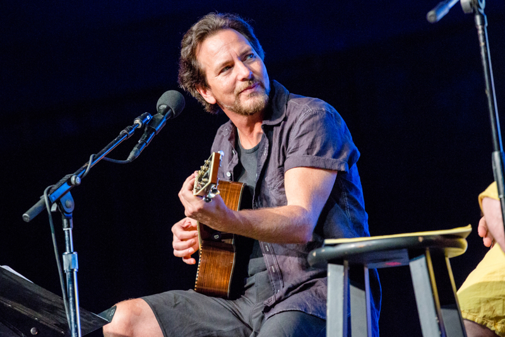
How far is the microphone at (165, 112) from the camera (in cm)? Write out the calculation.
Opposite edges: (178, 91), (131, 161)
Actual size across the line of sight ~ 24.9 cm
Size in pixels = sqrt((178 - 131)**2 + (161 - 91)**2) = 84 px
Focal length ~ 2230 px
Distance from the camera = focal length * actual size / size in pixels = 2230 * 24.9 / 84 = 661.0 cm
